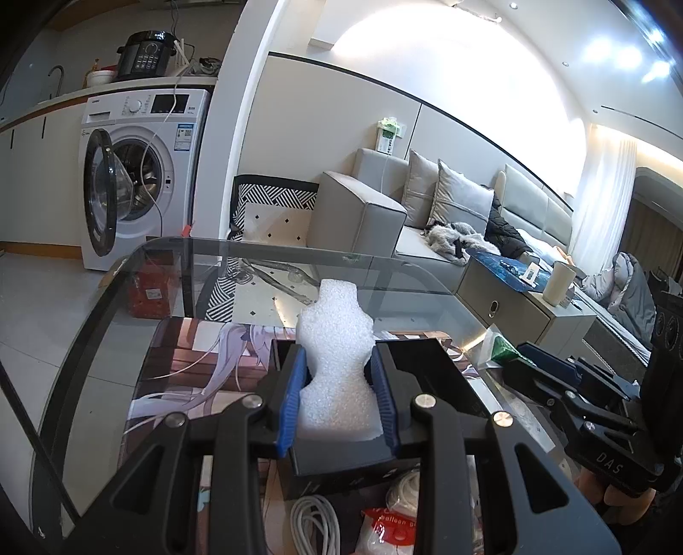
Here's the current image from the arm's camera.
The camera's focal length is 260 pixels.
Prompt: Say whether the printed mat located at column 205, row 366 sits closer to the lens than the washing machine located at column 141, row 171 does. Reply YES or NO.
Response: YES

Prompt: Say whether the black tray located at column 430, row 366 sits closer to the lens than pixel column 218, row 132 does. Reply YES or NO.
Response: YES

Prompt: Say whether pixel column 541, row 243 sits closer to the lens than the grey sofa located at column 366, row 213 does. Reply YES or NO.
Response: NO

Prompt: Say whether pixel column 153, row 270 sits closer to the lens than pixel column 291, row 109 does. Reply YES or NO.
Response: YES

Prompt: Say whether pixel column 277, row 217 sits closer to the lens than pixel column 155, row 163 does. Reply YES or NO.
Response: NO

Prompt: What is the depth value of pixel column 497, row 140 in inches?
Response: 66.6 inches

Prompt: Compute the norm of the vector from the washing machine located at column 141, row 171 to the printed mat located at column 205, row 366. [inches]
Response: 38.6 inches

